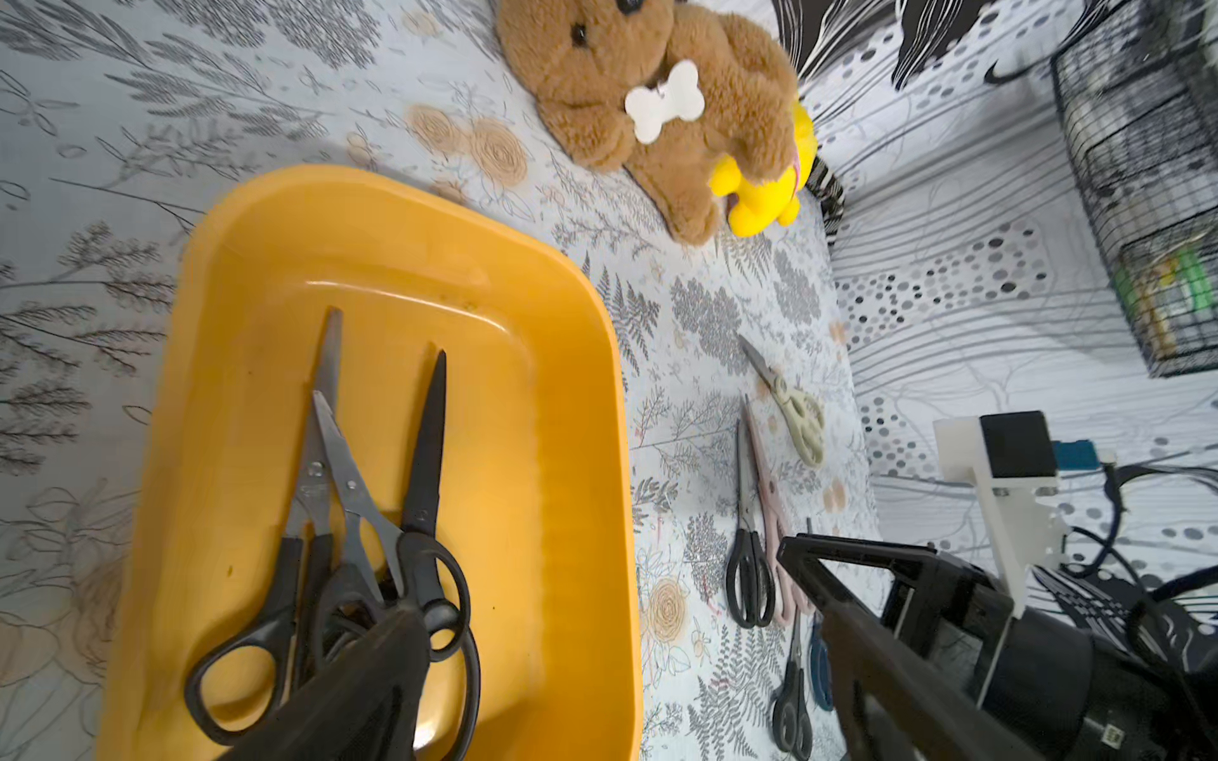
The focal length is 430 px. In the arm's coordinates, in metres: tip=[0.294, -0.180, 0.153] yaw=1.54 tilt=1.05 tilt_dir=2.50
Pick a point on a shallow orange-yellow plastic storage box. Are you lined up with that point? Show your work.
Shallow orange-yellow plastic storage box: at (314, 239)
Spot straight below the gripper: (405, 584)
Gap right in the picture: about -0.057 m
Gap up in the picture: about 0.123 m
Picture right, in the arm's axes = (cos(yaw), sin(yaw)) = (cos(1.54), sin(1.54)) = (0.031, 1.000)
Picture up, in the arm's axes = (-sin(yaw), cos(yaw)) = (-1.000, 0.031)
Move = gap right * picture right + gap up * picture up = -0.057 * (0.031, 1.000) + 0.123 * (-1.000, 0.031) = (-0.125, -0.053) m
New position = tip + move = (0.294, -0.180) + (-0.125, -0.053) = (0.169, -0.233) m
Distance to move = sqrt((-0.125)^2 + (-0.053)^2) = 0.136 m
Lined up (within 0.02 m)? 0.136 >= 0.02, so no
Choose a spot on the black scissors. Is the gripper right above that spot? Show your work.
Black scissors: at (750, 609)
Spot straight below the gripper: (405, 584)
Gap right in the picture: about 0.297 m
Gap up in the picture: about -0.038 m
Picture right, in the arm's axes = (cos(yaw), sin(yaw)) = (cos(1.54), sin(1.54)) = (0.031, 1.000)
Picture up, in the arm's axes = (-sin(yaw), cos(yaw)) = (-1.000, 0.031)
Move = gap right * picture right + gap up * picture up = 0.297 * (0.031, 1.000) + (-0.038) * (-1.000, 0.031) = (0.047, 0.296) m
New position = tip + move = (0.294, -0.180) + (0.047, 0.296) = (0.341, 0.116) m
Distance to move = sqrt(0.047^2 + 0.296^2) = 0.300 m
Lined up (within 0.02 m)? 0.300 >= 0.02, so no
